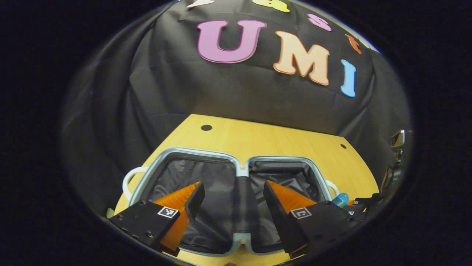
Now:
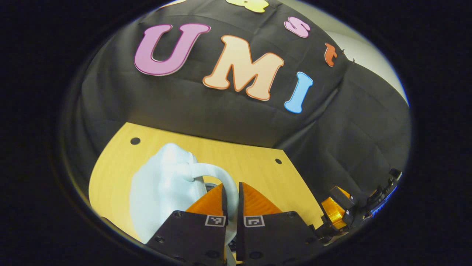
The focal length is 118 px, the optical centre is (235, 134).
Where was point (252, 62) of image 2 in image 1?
[306, 52]
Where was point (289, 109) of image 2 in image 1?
[345, 93]
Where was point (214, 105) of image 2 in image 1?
[285, 91]
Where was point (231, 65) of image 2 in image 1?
[293, 54]
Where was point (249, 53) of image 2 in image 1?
[302, 45]
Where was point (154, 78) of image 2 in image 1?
[224, 66]
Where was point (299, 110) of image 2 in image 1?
[353, 94]
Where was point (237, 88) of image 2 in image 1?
[303, 74]
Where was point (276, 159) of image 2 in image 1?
[341, 144]
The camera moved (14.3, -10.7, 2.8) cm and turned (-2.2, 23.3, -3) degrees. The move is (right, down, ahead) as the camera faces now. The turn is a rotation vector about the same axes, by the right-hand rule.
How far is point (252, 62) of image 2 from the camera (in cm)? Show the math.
Match in image 1: (306, 52)
Lens distortion: too large to triangulate
Depth: about 43.6 cm
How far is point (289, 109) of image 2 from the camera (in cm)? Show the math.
Match in image 1: (345, 93)
Lens distortion: too large to triangulate
Depth: about 68.3 cm
